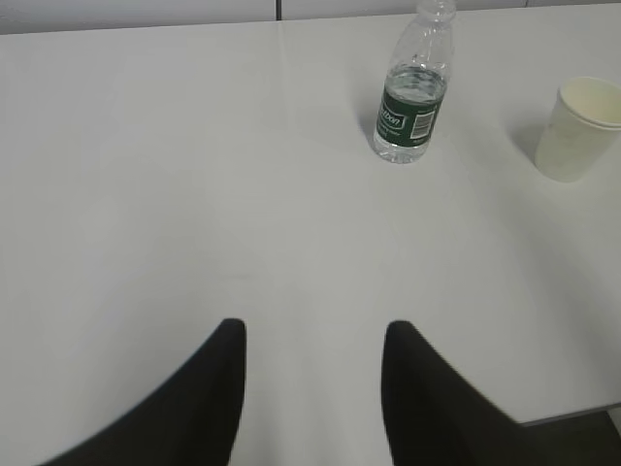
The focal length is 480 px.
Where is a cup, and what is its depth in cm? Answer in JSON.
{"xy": [581, 129], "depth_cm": 43.7}
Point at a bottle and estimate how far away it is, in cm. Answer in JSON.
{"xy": [412, 97], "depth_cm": 44.1}
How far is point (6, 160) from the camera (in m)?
0.516
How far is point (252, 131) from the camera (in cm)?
56.5
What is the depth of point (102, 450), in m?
0.067
